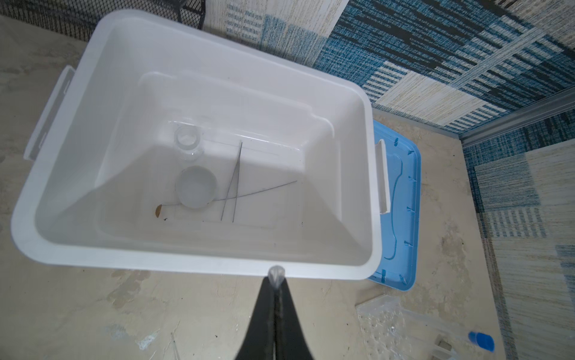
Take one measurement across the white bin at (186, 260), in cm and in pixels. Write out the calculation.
Physical span ~ 23.4 cm
Opposite edges: (194, 272), (207, 34)
Apparent span = sqrt((207 - 194)**2 + (272 - 34)**2) = 238 px
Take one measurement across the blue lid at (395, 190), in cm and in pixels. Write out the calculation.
Physical span ~ 33.9 cm
Opposite edges: (392, 287), (397, 133)
Apparent span = sqrt((397 - 392)**2 + (287 - 133)**2) = 154 px
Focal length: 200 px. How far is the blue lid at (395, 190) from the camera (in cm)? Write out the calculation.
Distance from the camera = focal length * physical span / apparent span = 200 * 33.9 / 154 = 44.0 cm
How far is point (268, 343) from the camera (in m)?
0.061
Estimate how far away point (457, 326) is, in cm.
43.5
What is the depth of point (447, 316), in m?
0.434
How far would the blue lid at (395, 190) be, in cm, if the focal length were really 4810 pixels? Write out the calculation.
Distance from the camera = focal length * physical span / apparent span = 4810 * 33.9 / 154 = 1058.8 cm
